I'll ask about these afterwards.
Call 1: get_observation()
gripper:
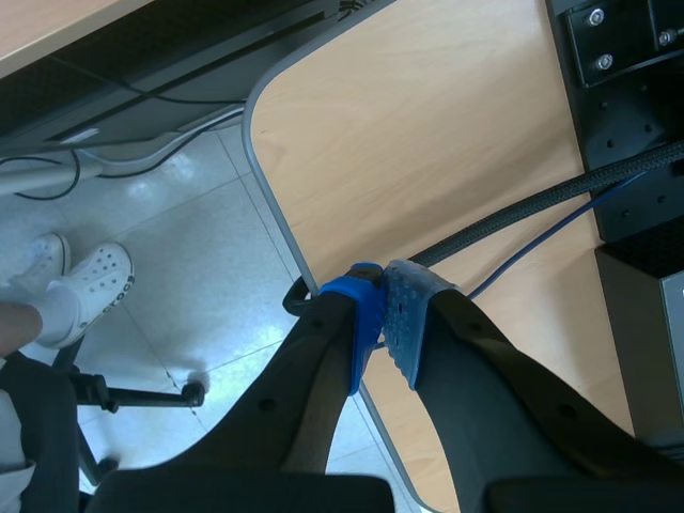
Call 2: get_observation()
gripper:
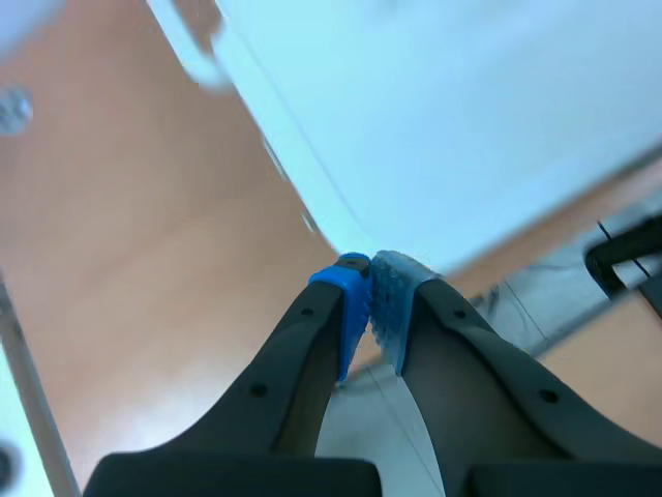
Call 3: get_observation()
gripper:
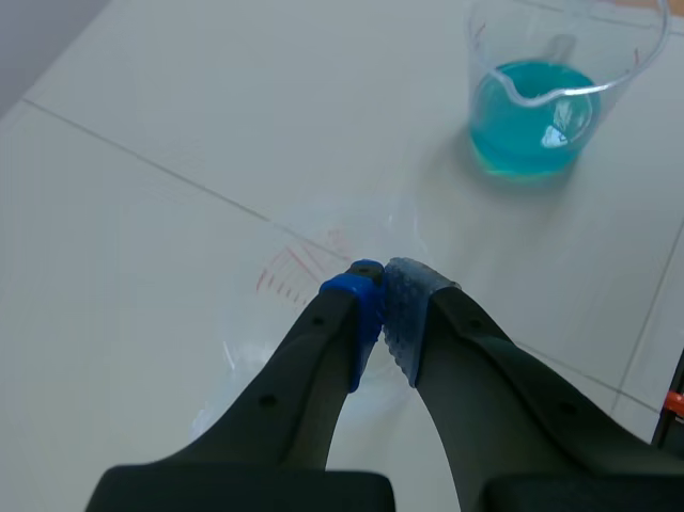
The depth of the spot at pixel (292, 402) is 6.6 cm.
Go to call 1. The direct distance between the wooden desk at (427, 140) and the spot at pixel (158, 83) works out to 35.9 cm.
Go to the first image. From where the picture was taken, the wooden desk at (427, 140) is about 32.4 cm away.
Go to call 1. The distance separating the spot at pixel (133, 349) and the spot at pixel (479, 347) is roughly 120.7 cm.
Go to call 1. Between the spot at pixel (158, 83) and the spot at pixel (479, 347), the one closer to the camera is the spot at pixel (479, 347).
